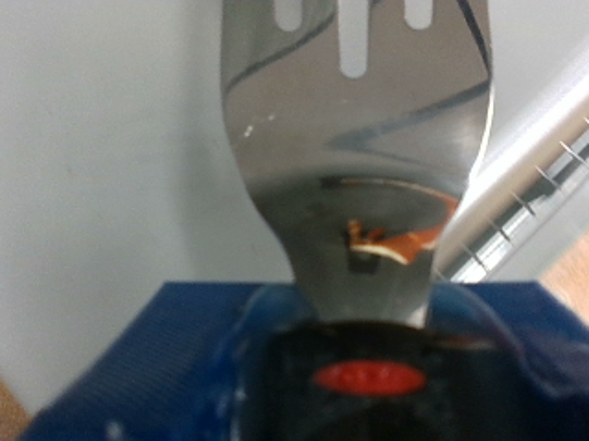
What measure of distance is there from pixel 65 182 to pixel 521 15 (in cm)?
14.8

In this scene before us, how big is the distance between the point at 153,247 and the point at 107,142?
0.121ft

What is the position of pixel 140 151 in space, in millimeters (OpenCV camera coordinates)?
(-50, -21, 174)

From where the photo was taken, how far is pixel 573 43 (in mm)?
169

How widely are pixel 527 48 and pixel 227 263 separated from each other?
110 millimetres

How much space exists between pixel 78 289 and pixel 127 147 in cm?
4.5

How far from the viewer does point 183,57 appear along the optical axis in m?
0.18

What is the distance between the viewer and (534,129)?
0.17m

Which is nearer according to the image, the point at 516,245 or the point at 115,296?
the point at 115,296

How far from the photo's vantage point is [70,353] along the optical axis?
0.16 meters

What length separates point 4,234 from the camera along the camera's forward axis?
17.2cm

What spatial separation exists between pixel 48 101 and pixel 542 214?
0.846ft

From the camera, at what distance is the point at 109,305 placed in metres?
0.17

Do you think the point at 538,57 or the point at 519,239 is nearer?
the point at 538,57

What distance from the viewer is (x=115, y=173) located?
17.3cm

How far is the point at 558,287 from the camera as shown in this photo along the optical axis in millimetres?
390

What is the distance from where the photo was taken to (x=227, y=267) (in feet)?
0.54

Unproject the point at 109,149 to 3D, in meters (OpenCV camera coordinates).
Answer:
(-0.060, -0.022, 0.175)

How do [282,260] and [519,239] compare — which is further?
[519,239]

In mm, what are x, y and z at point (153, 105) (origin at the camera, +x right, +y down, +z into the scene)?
(-47, -36, 177)

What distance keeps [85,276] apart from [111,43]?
7.5 centimetres
